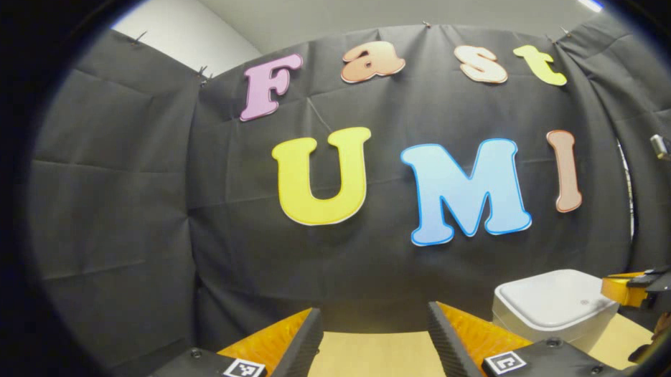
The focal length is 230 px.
Let me know the depth of the surface at (x=279, y=41).
=> The surface at (x=279, y=41) sits about 1855 mm away.
Is the surface at (x=491, y=332) nearer the camera than the surface at (x=384, y=246), or is it the reverse?
=> The surface at (x=491, y=332) is in front.
Depth-wise, the surface at (x=277, y=127) or the surface at (x=428, y=173): which comes first?
=> It's the surface at (x=428, y=173).
Checking: how far is the surface at (x=230, y=162) from my camera right now?
=> 856 mm from the camera.
What distance separates the surface at (x=237, y=239) from the camera?
=> Around 787 mm.
How far would I have to move to get from the surface at (x=279, y=41) to the surface at (x=428, y=173) in a straight line?
=> roughly 2256 mm
What is the distance between the surface at (x=230, y=162) and the surface at (x=237, y=239), measured point to point?
=> That's roughly 340 mm.
